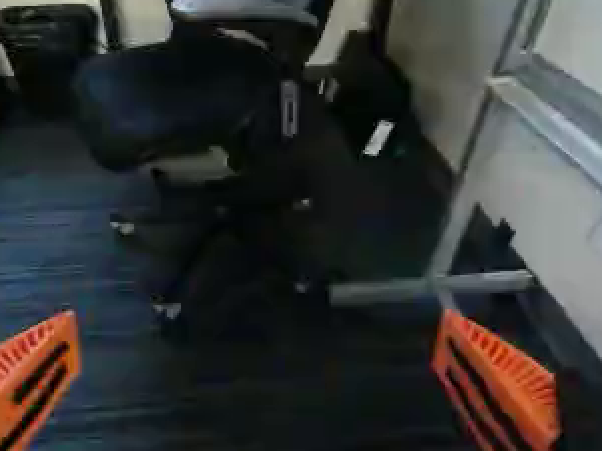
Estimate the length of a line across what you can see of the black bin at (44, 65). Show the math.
Real size ≈ 43.7 cm
Opposite edges: (44, 4), (44, 114)
Apparent size = 114 − 4 = 110 px
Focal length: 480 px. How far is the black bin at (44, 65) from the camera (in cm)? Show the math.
Distance from the camera = focal length × real size ÷ apparent size = 480 × 43.7 ÷ 110 = 190.7 cm
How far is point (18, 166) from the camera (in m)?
1.783
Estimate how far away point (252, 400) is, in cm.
107.2
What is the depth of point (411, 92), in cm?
193.1
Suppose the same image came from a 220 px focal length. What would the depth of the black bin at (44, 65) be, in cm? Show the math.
Distance from the camera = focal length × real size ÷ apparent size = 220 × 43.7 ÷ 110 = 87.4 cm
